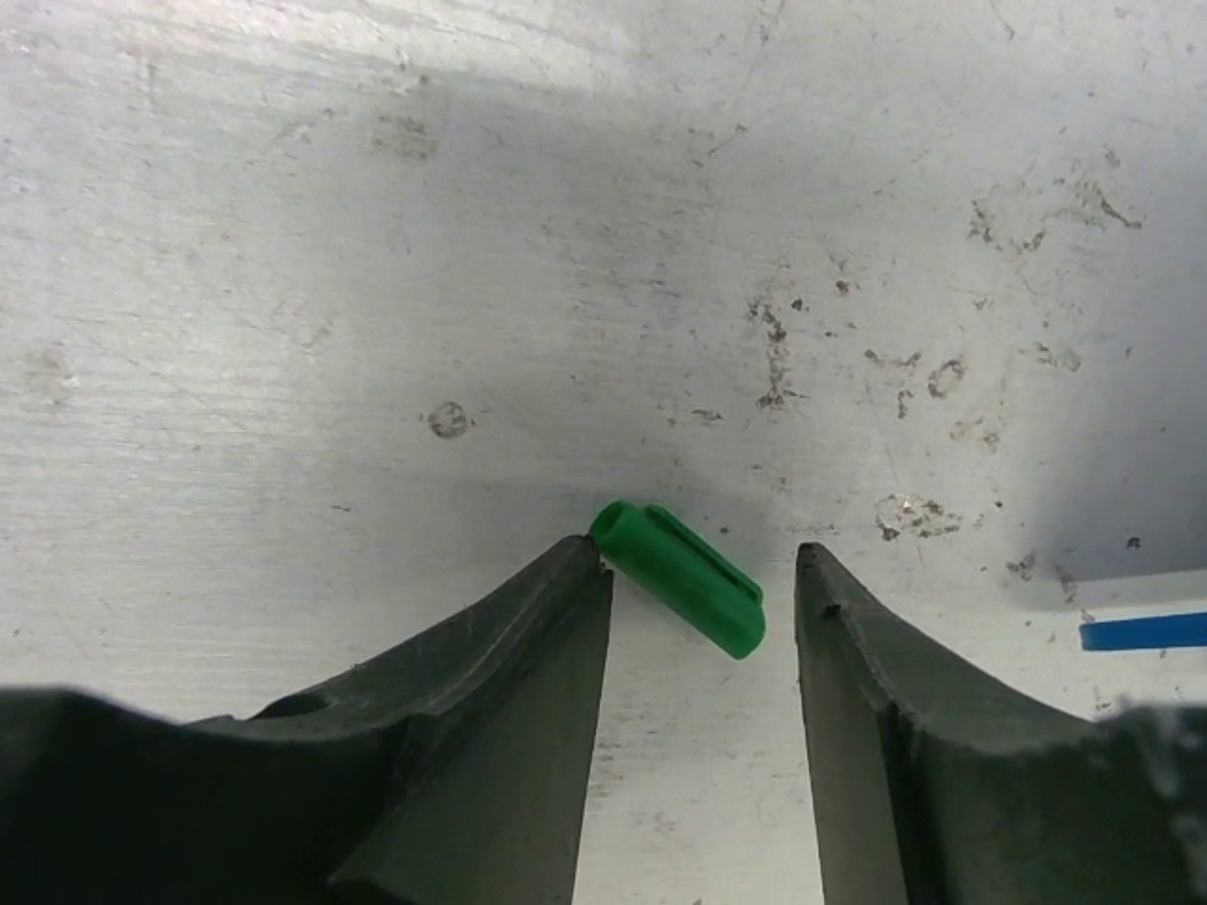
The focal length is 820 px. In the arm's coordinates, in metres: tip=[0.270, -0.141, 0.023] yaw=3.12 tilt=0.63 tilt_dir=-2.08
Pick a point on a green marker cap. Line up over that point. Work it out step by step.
Green marker cap: pixel (653, 547)
Going straight down, the gripper lands at: (680, 533)
Error right in the image: about -0.006 m
Error up in the image: about -0.001 m
Image right, in the arm's axes = (cos(yaw), sin(yaw)) = (cos(3.12), sin(3.12)) = (-1.000, 0.022)
Image up, in the arm's axes = (-sin(yaw), cos(yaw)) = (-0.022, -1.000)
Move = error right * image right + error up * image up = -0.006 * (-1.000, 0.022) + (-0.001) * (-0.022, -1.000) = (0.006, 0.001) m
Target = tip + move = (0.270, -0.141) + (0.006, 0.001) = (0.276, -0.140) m
Length of the move = sqrt(0.006^2 + 0.001^2) = 0.006 m
Already lined up (within 0.02 m)? 0.006 < 0.02, so yes
